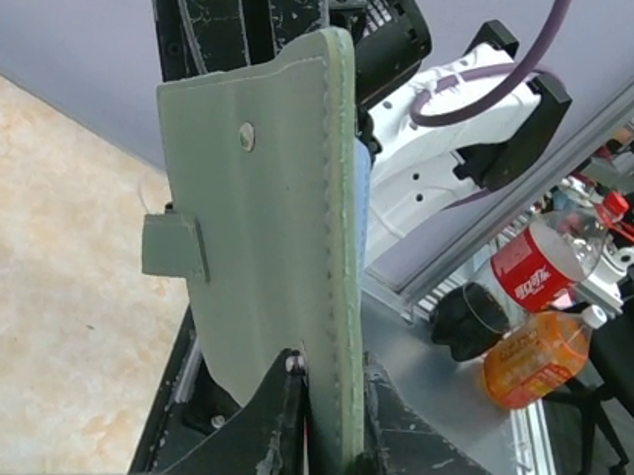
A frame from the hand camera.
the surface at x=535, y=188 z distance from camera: 90 cm.
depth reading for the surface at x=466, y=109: 46 cm.
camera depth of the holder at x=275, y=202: 13 cm.
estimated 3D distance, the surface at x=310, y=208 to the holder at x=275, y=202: 2 cm.
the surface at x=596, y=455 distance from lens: 275 cm.
